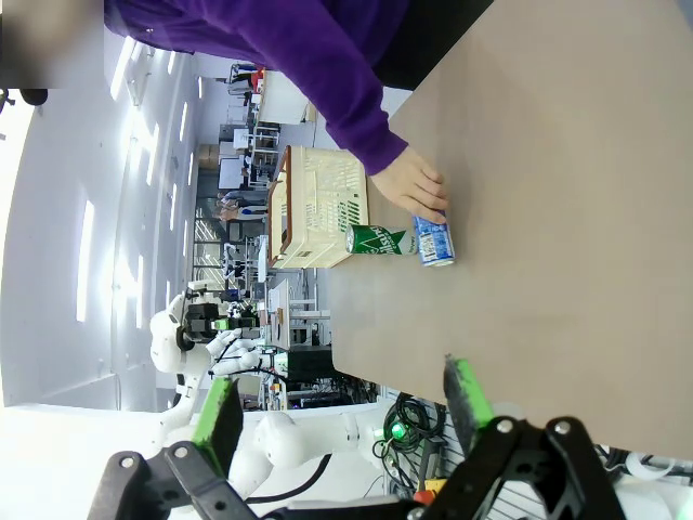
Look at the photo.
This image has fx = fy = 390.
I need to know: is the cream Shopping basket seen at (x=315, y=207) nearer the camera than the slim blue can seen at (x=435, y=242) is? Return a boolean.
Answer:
false
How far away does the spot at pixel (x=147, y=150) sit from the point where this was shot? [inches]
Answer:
Close to 152.0 inches.
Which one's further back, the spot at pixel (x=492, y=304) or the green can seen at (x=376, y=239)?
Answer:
Looks like the green can seen at (x=376, y=239).
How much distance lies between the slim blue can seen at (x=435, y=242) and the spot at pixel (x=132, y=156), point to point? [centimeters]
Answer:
It comes to 385.7 centimeters.
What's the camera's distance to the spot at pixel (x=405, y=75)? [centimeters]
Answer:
I'd say 82.7 centimeters.
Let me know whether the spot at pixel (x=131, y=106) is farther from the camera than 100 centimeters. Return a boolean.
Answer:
true
